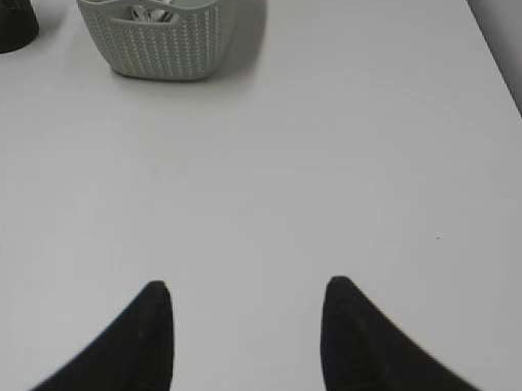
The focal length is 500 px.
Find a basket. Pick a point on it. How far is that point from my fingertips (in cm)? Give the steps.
Where the fingertips would meet: at (251, 318), depth ≈ 12.1 cm
Basket: at (184, 47), depth ≈ 48.6 cm
Ahead = object depth − fingertip depth = 48.6 − 12.1 = 36.5 cm
Right of the fingertips ≈ -6.7 cm
Down from the fingertips ≈ -18.5 cm
Total distance = √(ahead² + right² + down²) = √(36.5² + (-6.7)² + (-18.5)²) = 41.5 cm
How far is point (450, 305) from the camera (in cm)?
36.7
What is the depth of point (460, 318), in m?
0.361
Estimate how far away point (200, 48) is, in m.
0.493
